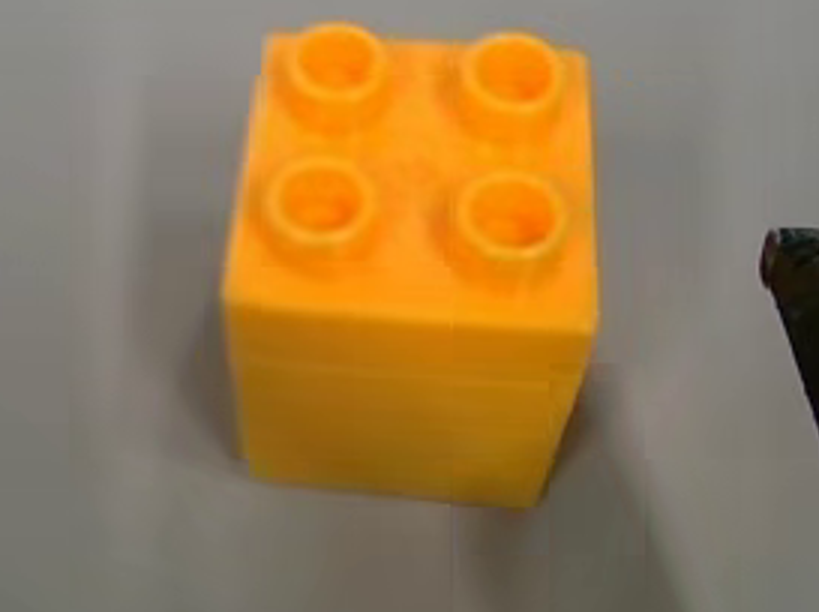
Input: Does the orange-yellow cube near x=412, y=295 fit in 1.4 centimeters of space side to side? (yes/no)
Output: No
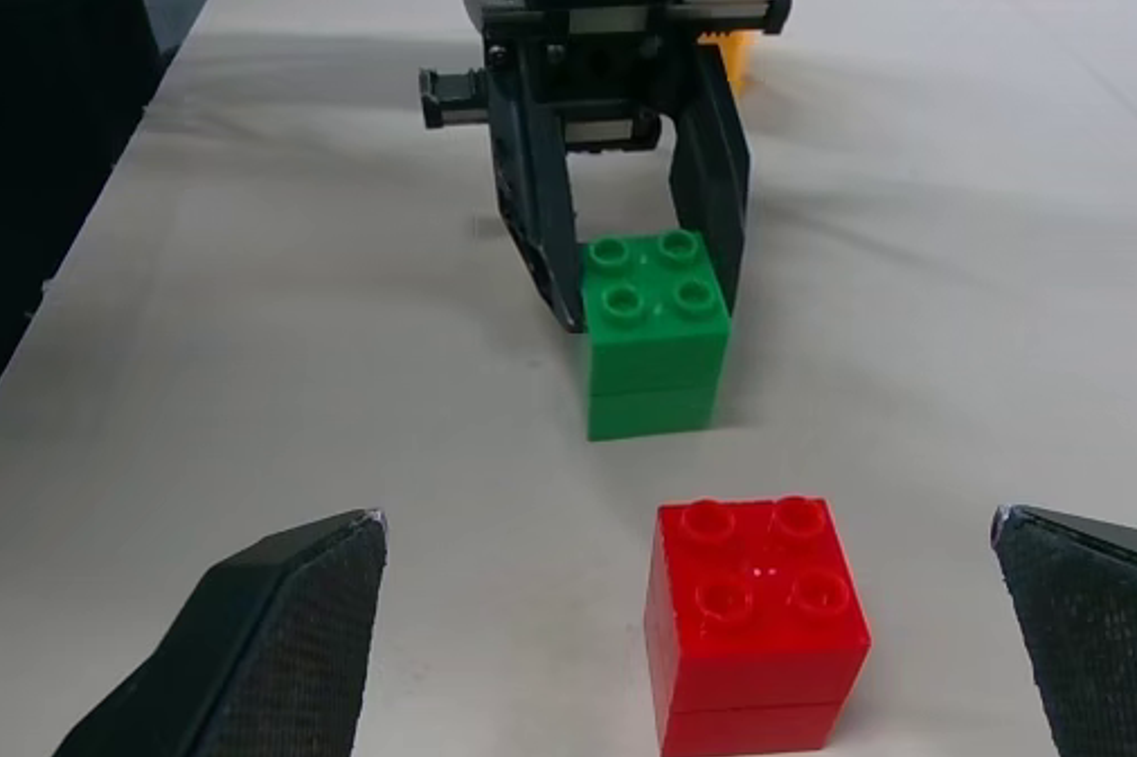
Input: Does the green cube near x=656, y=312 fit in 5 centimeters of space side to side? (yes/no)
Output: Yes
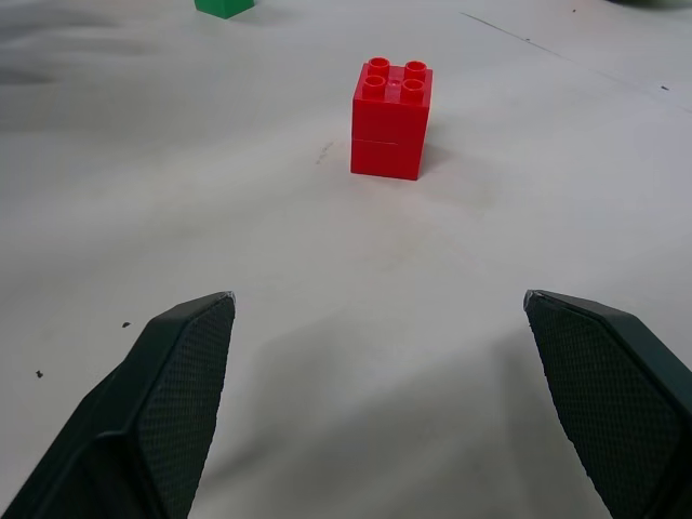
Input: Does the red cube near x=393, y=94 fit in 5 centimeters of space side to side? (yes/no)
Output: Yes
